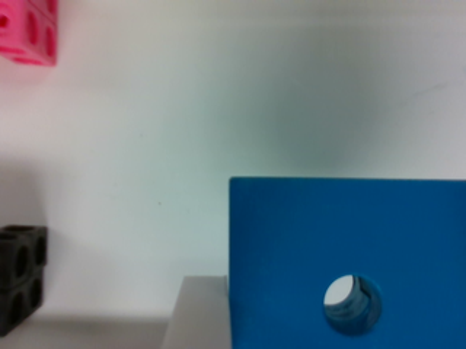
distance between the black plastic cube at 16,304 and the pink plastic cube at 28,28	11cm
